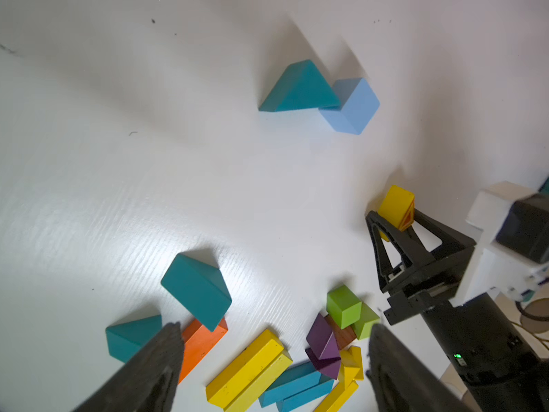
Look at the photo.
The scene depth at pixel (113,202) is 15.5 cm.
From the lens, pixel (453,262) is about 19.4 cm away.
The Euclidean distance from the patterned yellow wedge @ (396,206) to pixel (113,202) measures 26.4 cm.
Along the depth axis, pixel (450,175) lies beyond pixel (179,320) by 10.5 cm.
